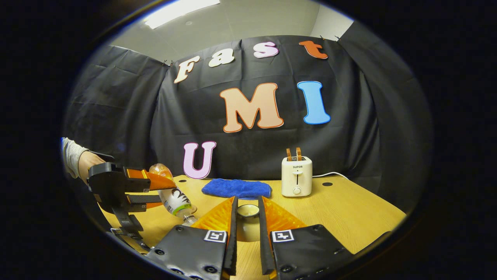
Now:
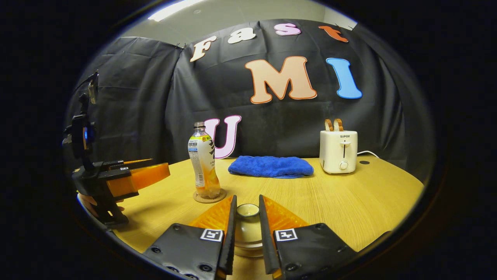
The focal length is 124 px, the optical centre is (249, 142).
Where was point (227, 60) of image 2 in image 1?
[205, 86]
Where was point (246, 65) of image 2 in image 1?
[220, 94]
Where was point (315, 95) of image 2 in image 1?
[282, 123]
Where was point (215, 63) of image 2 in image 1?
[195, 89]
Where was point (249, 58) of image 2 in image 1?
[224, 85]
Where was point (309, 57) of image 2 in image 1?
[280, 83]
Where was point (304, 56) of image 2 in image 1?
[275, 83]
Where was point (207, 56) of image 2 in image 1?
[189, 79]
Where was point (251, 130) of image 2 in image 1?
[225, 155]
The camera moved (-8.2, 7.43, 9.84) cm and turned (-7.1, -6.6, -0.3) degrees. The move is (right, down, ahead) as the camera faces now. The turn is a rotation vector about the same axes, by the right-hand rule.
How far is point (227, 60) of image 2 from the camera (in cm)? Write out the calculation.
Same point in image 1: (205, 86)
Lens distortion: too large to triangulate
Depth by eye ≈ 70.9 cm
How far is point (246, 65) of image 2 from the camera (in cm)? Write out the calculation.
Same point in image 1: (220, 94)
Lens distortion: too large to triangulate
Depth by eye ≈ 66.3 cm
